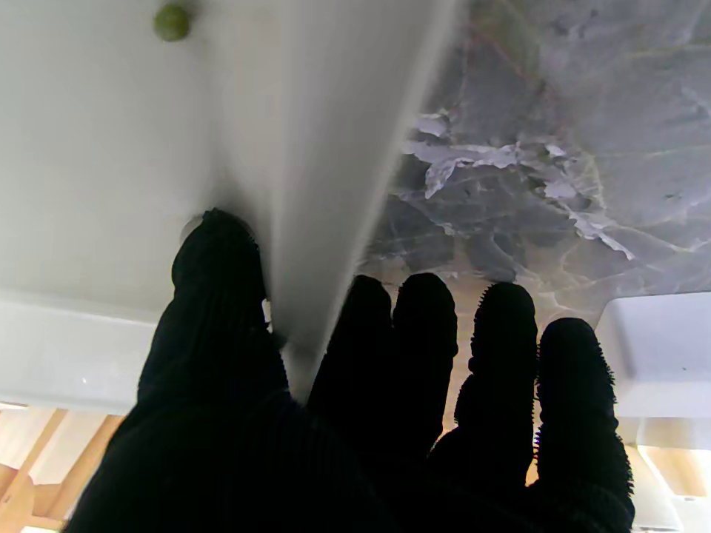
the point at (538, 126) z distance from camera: 3.2 in.
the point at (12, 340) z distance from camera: 6.9 in.
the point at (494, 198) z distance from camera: 4.0 in.
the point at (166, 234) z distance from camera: 4.7 in.
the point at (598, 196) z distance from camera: 3.8 in.
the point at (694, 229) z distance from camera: 4.1 in.
